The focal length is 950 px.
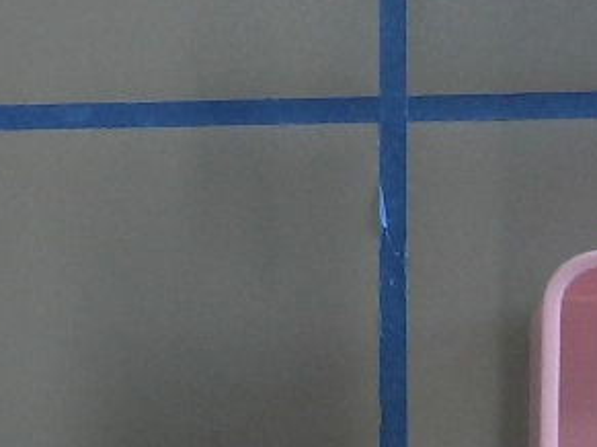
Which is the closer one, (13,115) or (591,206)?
(591,206)

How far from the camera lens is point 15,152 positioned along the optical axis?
1.211 ft

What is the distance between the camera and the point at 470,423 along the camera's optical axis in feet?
1.12

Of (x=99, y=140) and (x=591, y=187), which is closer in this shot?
(x=591, y=187)

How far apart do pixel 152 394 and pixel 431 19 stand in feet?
0.57

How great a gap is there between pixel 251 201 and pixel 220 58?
0.187ft

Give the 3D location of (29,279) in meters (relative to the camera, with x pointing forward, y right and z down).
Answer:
(0.365, -0.103, 0.022)

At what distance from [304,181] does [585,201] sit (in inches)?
4.02

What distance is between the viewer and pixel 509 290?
34.3 centimetres

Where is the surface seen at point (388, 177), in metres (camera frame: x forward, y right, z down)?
(0.351, 0.033, -0.017)

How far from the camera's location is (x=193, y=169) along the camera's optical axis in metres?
0.36

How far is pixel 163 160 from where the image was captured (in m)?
0.36

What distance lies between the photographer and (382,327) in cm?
34.7

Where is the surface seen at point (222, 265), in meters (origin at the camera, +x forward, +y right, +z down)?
(0.356, -0.028, 0.016)

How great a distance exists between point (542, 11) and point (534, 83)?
27mm

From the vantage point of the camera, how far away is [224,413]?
0.35 meters

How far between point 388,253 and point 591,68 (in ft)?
0.33

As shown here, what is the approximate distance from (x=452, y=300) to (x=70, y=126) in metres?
0.16

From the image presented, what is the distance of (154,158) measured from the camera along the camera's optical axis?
0.36 m

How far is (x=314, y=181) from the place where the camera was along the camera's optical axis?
35.4cm
